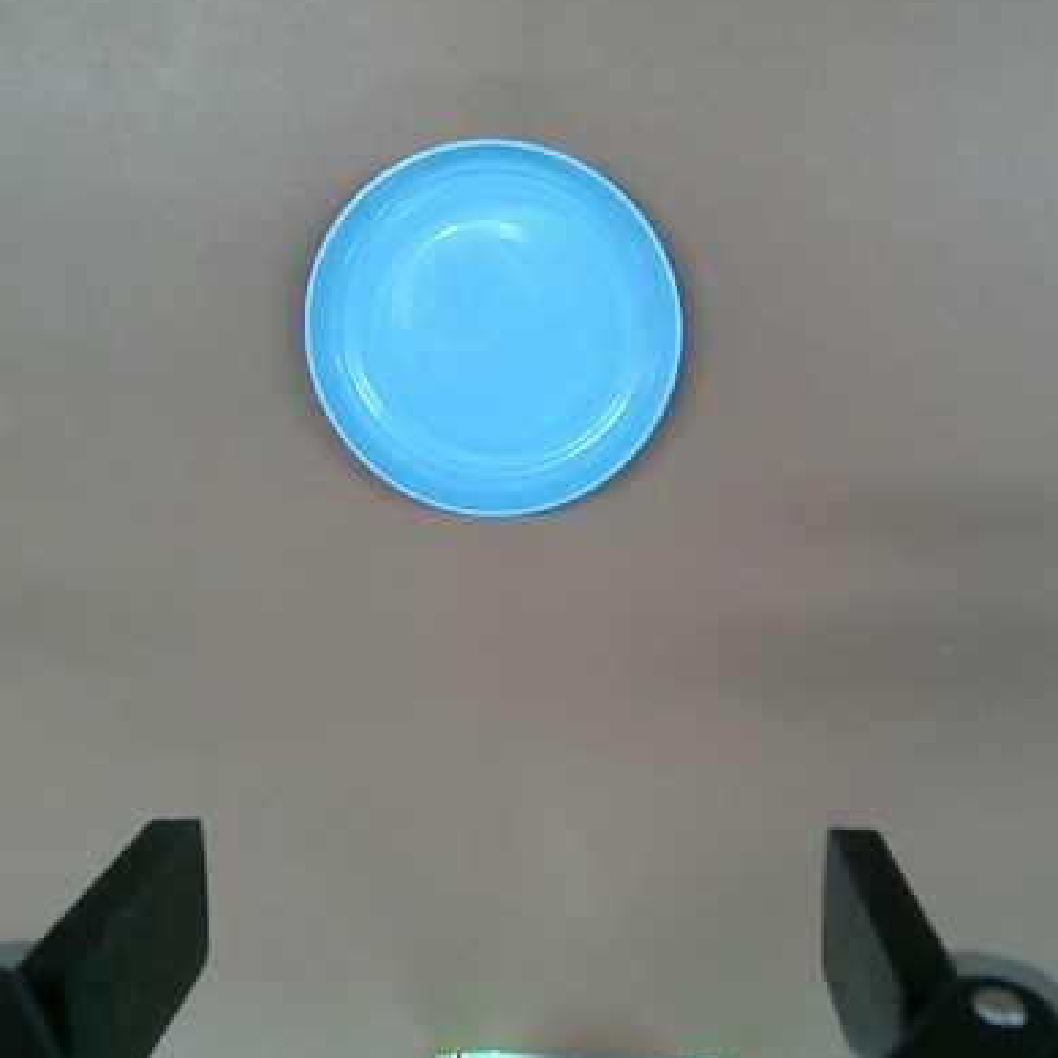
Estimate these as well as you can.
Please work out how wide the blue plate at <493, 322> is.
Around 200 millimetres.

